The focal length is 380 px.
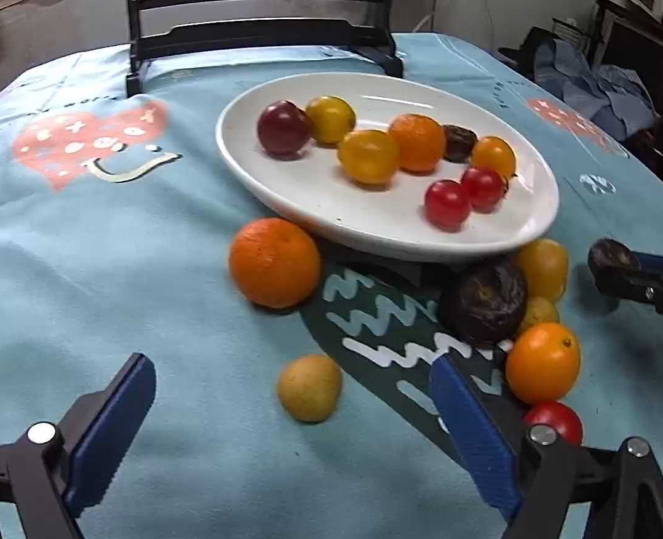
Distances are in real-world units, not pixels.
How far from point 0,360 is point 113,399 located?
0.390 feet

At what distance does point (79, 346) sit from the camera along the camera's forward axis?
0.15 metres

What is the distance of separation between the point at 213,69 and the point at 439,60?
1.169ft

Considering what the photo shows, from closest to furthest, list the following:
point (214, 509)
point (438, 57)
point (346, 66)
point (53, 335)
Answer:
point (214, 509) → point (53, 335) → point (346, 66) → point (438, 57)

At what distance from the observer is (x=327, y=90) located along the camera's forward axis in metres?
0.33

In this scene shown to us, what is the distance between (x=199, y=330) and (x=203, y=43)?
41.3cm

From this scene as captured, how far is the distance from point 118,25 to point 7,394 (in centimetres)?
107.2

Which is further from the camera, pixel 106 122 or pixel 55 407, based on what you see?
pixel 106 122

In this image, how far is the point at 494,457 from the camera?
2.88 inches

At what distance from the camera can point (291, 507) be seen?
0.12 metres

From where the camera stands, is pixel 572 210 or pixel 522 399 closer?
pixel 522 399

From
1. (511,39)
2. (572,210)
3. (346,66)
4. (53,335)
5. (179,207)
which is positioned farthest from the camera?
(511,39)

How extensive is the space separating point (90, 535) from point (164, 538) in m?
0.03

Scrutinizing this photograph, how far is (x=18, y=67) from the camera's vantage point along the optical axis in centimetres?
70.0

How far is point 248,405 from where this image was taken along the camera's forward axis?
0.481 feet

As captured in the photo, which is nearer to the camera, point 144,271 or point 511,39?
point 144,271

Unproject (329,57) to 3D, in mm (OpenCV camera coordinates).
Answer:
(4, -311, 496)

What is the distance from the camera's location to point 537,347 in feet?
0.48

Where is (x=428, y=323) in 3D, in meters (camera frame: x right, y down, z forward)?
(0.049, 0.027, 0.184)

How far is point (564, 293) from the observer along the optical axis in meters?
0.21

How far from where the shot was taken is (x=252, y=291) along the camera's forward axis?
0.557ft

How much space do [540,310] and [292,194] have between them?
161mm

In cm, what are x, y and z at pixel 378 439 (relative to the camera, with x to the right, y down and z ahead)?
(2.0, 6.9, 14.4)
